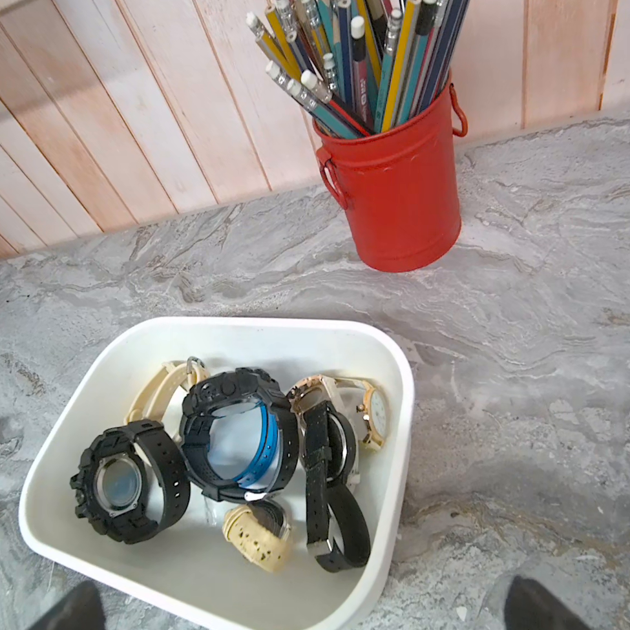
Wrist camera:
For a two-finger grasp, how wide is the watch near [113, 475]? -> 7.7 cm or so.
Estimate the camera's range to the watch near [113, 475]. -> 29.2 cm, roughly.
